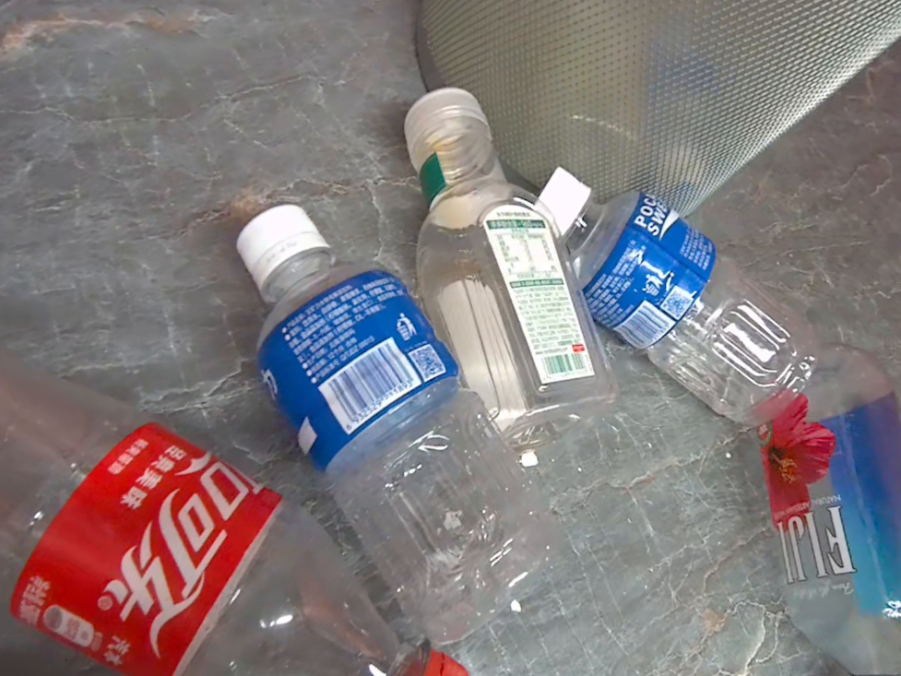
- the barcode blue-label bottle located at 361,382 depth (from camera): 20.9 cm
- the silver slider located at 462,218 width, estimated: no silver slider in this image
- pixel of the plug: no plug in view
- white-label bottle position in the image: 511,295
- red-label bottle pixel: 148,554
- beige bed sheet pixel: not in this picture
